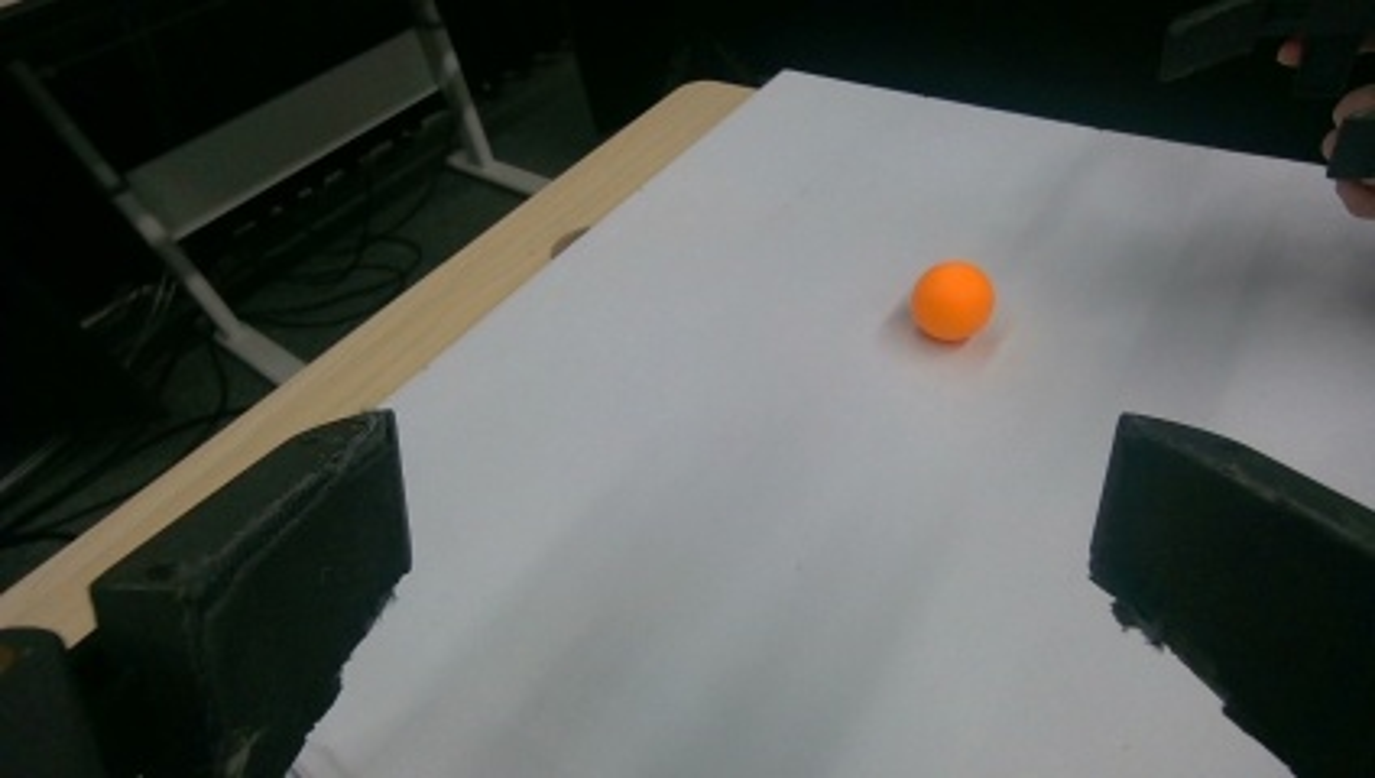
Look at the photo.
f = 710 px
(1) How far into the scene is the orange ball, counting from the camera?
Solution: 0.345 metres
(2) Let's figure out how wide the orange ball is.
Solution: 0.039 metres
